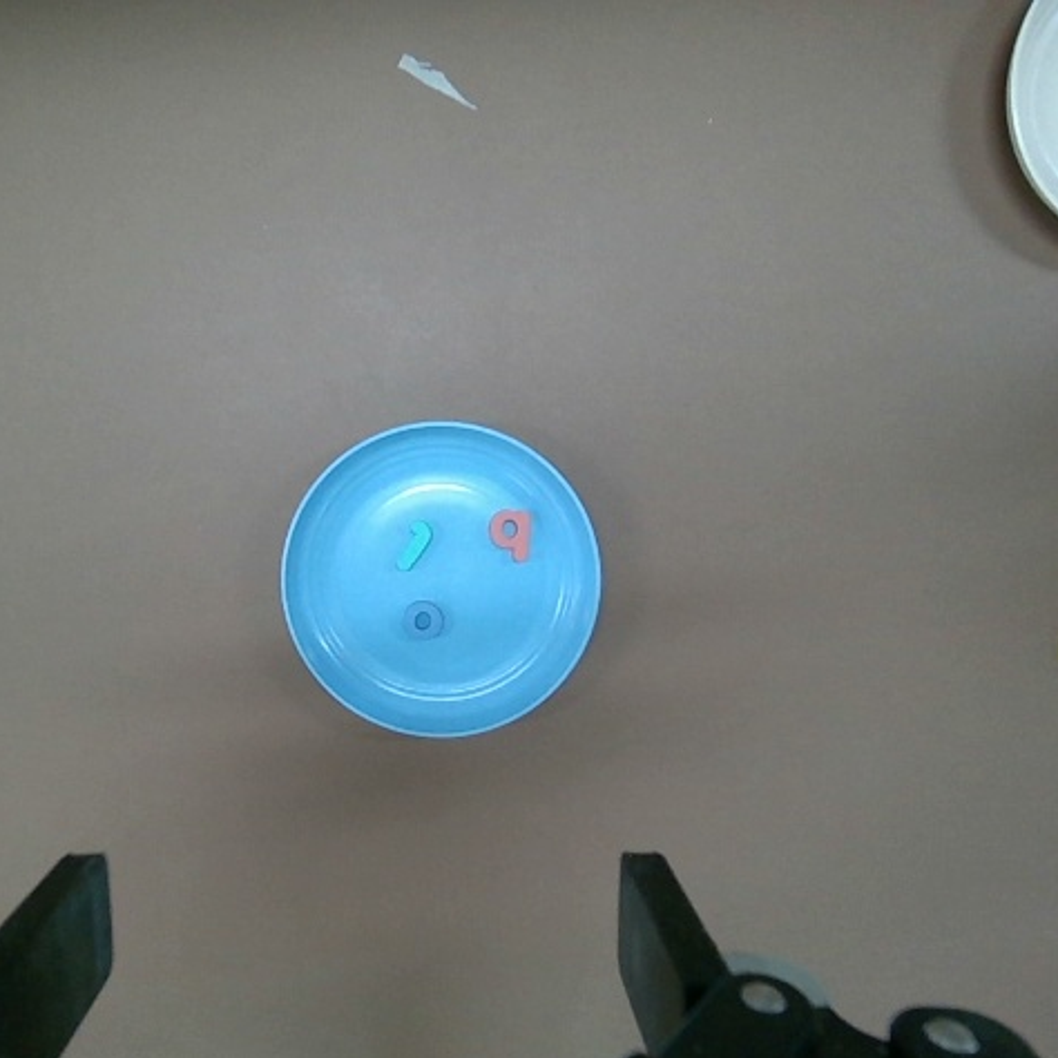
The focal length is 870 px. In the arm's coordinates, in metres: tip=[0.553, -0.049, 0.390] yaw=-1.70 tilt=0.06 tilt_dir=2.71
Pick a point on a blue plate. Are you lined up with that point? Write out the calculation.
Blue plate: at (443, 547)
Spot straight below the gripper: (416, 557)
Offset right in the image ≈ 0.016 m
Offset up in the image ≈ 0.005 m
Image right, in the arm's axes = (cos(yaw), sin(yaw)) = (cos(-1.70), sin(-1.70)) = (-0.129, -0.992)
Image up, in the arm's axes = (-sin(yaw), cos(yaw)) = (0.992, -0.129)
Move = offset right × image right + offset up × image up = 0.016 × (-0.129, -0.992) + 0.005 × (0.992, -0.129) = (0.003, -0.017) m
New position = tip + move = (0.553, -0.049) + (0.003, -0.017) = (0.556, -0.066) m
Length of the move = √(0.003² + (-0.017)²) = 0.017 m
Lined up (within 0.02 m)? 0.017 < 0.02, so yes
